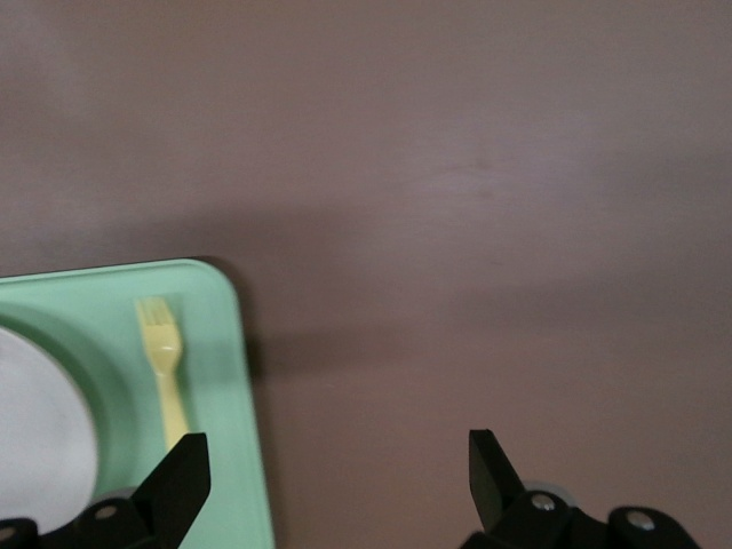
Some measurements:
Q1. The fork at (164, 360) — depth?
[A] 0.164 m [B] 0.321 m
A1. B

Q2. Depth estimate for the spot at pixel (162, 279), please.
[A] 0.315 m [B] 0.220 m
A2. A

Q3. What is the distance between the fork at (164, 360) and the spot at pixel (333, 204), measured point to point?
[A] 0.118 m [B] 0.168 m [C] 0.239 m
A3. B

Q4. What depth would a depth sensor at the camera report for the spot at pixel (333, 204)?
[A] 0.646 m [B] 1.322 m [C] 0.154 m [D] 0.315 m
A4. D

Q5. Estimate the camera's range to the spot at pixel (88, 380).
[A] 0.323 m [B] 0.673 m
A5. A

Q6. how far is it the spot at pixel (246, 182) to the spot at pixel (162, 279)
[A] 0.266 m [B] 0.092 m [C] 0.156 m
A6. B

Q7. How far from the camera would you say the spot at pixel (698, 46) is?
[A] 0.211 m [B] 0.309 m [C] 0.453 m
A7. B

